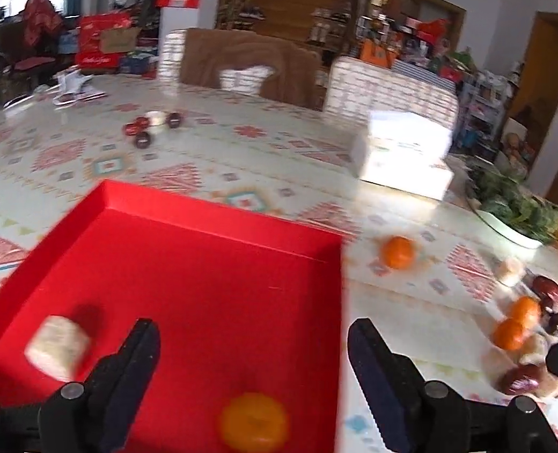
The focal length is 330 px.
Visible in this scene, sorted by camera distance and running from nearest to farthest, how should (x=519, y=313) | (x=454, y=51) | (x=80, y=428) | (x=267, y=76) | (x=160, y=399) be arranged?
(x=80, y=428) < (x=160, y=399) < (x=519, y=313) < (x=267, y=76) < (x=454, y=51)

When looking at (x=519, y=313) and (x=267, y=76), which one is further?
(x=267, y=76)

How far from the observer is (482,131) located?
132.69 inches

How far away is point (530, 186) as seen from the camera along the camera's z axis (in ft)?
8.300

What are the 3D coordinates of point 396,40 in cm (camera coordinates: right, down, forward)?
(109.1, -168.1, 252.0)

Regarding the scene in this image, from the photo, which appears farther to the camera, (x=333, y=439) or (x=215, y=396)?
(x=215, y=396)

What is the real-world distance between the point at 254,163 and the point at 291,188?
72 millimetres

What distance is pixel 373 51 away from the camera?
2.283 m

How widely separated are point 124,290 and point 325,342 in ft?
0.513

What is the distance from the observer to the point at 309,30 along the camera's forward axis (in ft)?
10.590

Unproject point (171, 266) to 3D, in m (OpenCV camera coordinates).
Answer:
(-0.088, 0.032, 0.260)

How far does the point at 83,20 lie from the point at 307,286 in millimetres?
2851

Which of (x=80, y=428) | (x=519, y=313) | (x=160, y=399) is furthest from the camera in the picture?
(x=519, y=313)

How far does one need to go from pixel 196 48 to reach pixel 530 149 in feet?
11.109

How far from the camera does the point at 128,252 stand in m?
0.260

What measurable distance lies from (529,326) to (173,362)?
35.0 cm

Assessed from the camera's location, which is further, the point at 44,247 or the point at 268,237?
the point at 268,237

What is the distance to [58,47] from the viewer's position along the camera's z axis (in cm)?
254.7

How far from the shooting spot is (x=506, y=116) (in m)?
3.120

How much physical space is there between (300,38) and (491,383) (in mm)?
3705

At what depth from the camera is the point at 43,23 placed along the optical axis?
84.07 inches

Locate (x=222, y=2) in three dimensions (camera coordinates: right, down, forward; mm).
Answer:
(-505, -2187, 2644)

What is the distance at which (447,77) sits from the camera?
7.946 ft
